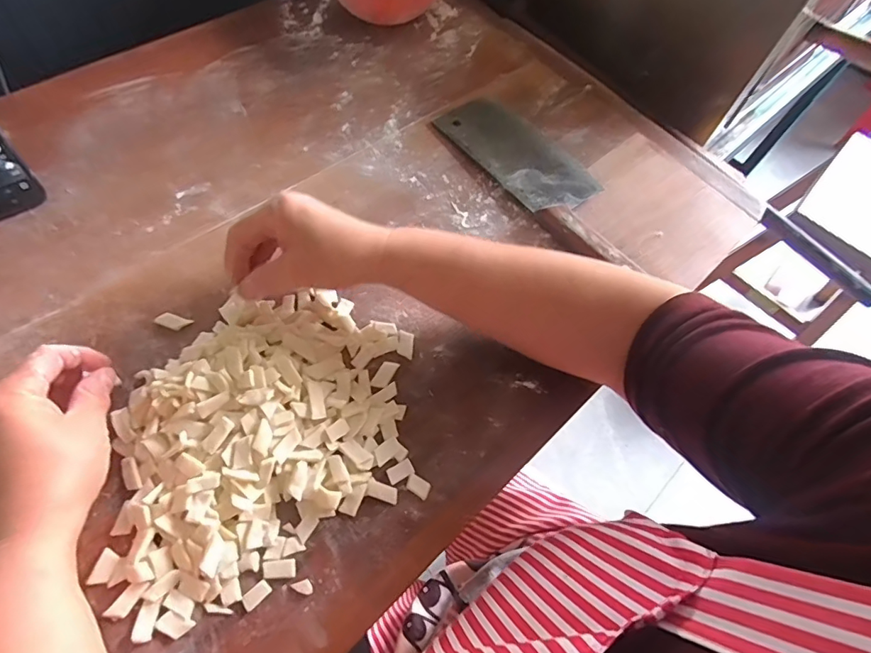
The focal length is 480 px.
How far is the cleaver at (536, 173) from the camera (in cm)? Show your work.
Edge pixels: (462, 104), (639, 268)
Real size: about 24.1 cm
Size in the image = sqrt((639 - 462)^2 + (268 - 104)^2) = 241 px
Depth = focal length * real size / size in the image = 480 * 24.1 / 241 = 48.0 cm
